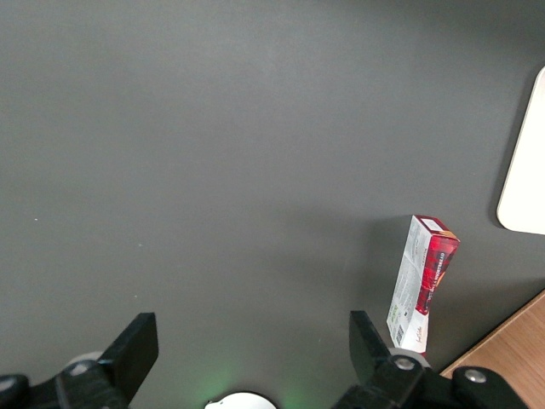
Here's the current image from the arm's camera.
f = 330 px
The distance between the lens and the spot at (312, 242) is 0.590 m.
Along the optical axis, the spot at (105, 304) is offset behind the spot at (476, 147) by 0.151 m.
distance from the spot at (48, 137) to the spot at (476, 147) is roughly 0.732 m
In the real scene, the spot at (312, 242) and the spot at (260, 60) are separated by 0.315 m, point to point.
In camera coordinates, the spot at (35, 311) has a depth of 0.692 m.
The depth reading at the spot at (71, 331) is 0.697 m.
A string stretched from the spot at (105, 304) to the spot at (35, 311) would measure 0.161 m.
